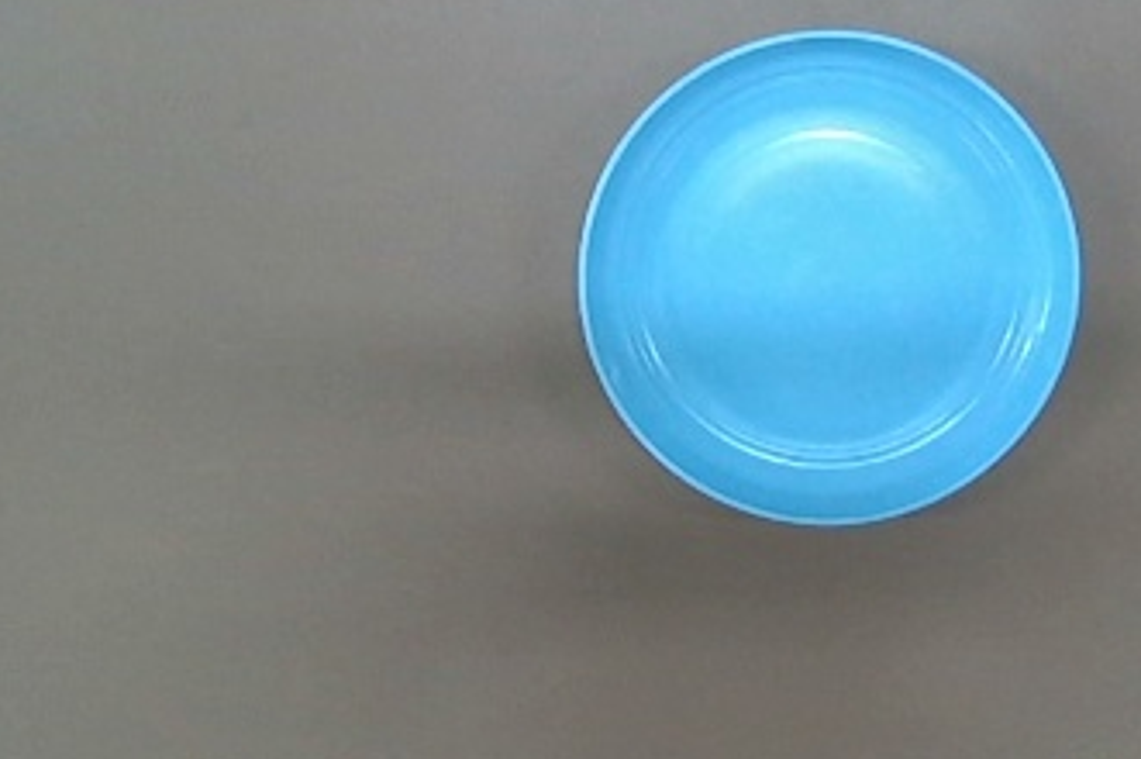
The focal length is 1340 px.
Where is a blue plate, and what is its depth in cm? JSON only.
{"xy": [825, 257], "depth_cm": 54.1}
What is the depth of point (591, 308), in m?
0.528
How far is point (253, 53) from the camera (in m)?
0.538
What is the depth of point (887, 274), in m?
0.542
